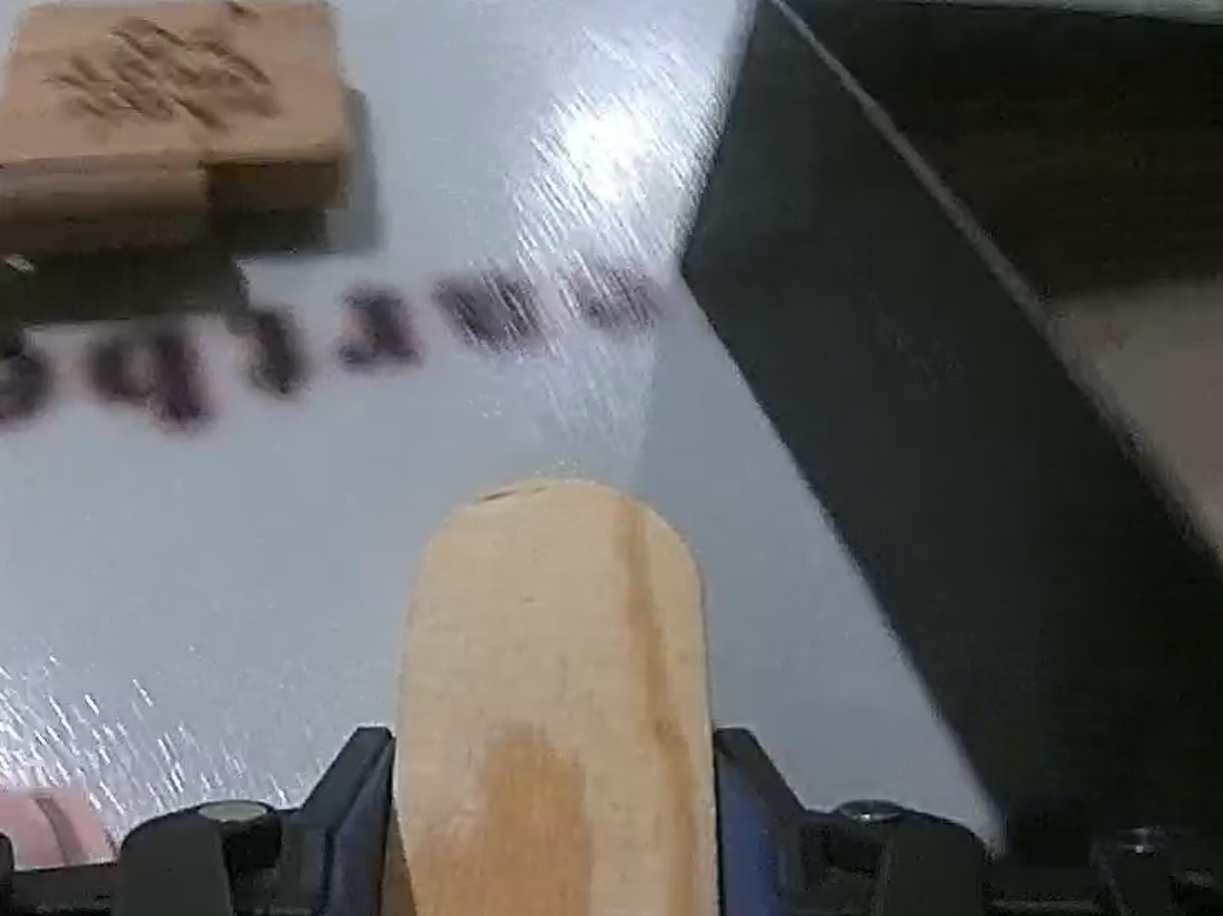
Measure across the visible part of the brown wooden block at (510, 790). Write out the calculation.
Real size ≈ 3.3 cm
Edge pixels: (394, 790), (712, 790)
Size in pixels = 712 - 394 = 318 px
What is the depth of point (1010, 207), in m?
0.284
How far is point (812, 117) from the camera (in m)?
0.201
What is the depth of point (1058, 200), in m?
0.288
